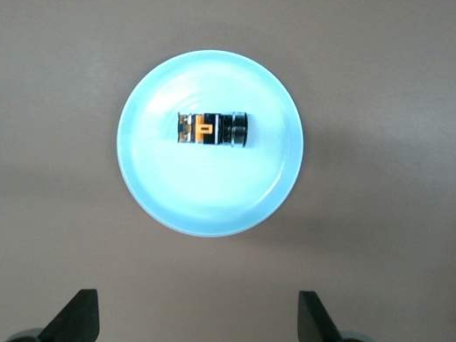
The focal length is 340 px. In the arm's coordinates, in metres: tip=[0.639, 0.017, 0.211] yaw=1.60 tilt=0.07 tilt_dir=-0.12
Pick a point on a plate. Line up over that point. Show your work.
Plate: pixel (200, 204)
Spot straight below the gripper: (211, 211)
Error right in the image ≈ -0.012 m
Error up in the image ≈ 0.006 m
Image right, in the arm's axes = (cos(yaw), sin(yaw)) = (cos(1.60), sin(1.60)) = (-0.029, 1.000)
Image up, in the arm's axes = (-sin(yaw), cos(yaw)) = (-1.000, -0.029)
Move = error right × image right + error up × image up = -0.012 × (-0.029, 1.000) + 0.006 × (-1.000, -0.029) = (-0.006, -0.012) m
Target = tip + move = (0.639, 0.017) + (-0.006, -0.012) = (0.633, 0.005) m
Length of the move = √((-0.006)² + (-0.012)²) = 0.013 m
Lined up before the move (within 0.02 m)? 0.013 < 0.02, so yes
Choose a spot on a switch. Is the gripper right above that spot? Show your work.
Switch: pixel (212, 130)
Spot straight below the gripper: (211, 211)
Error right in the image ≈ 0.003 m
Error up in the image ≈ 0.085 m
Image right, in the arm's axes = (cos(yaw), sin(yaw)) = (cos(1.60), sin(1.60)) = (-0.029, 1.000)
Image up, in the arm's axes = (-sin(yaw), cos(yaw)) = (-1.000, -0.029)
Move = error right × image right + error up × image up = 0.003 × (-0.029, 1.000) + 0.085 × (-1.000, -0.029) = (-0.085, 0.001) m
Target = tip + move = (0.639, 0.017) + (-0.085, 0.001) = (0.554, 0.018) m
Length of the move = √((-0.085)² + 0.001²) = 0.085 m
Lined up (within 0.02 m)? 0.085 ≥ 0.02, so no
